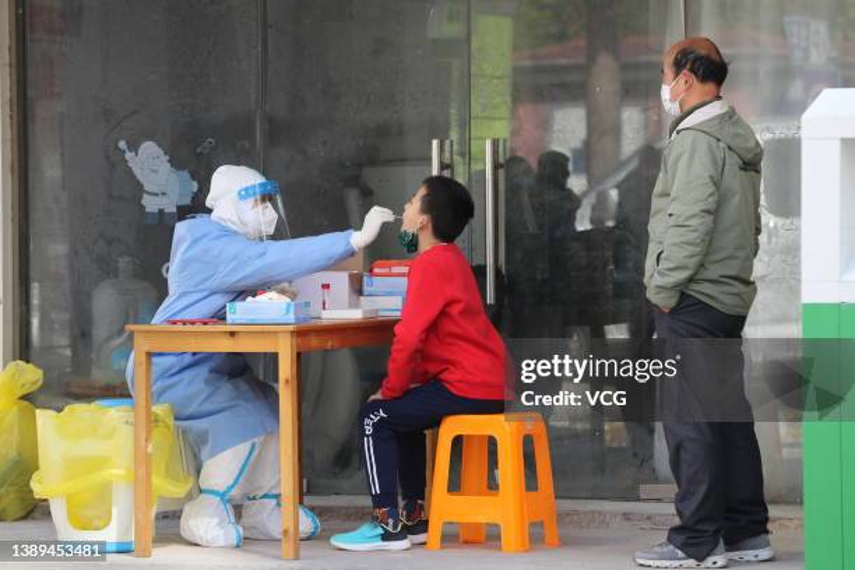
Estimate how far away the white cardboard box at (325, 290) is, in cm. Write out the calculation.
Opposite edges: (295, 299), (360, 284)
True size: about 25.9 cm
Size in pixels = sqrt((360 - 295)^2 + (299 - 284)^2) = 67 px
Focal length: about 3270 px
Distance from the camera = focal length * true size / size in pixels = 3270 * 25.9 / 67 = 1264.1 cm
